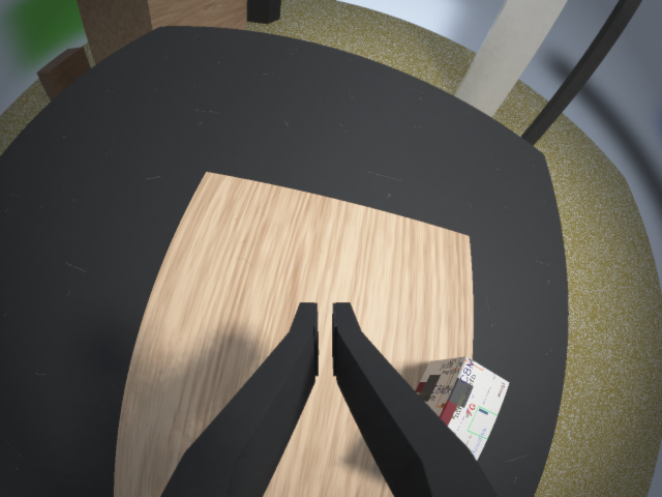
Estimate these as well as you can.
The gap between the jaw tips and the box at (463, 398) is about 9 cm.
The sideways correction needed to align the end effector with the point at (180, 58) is 22 cm left.
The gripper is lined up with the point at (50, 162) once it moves 33 cm left and 10 cm up.
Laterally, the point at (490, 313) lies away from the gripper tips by 13 cm right.
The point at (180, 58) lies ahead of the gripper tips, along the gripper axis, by 28 cm.
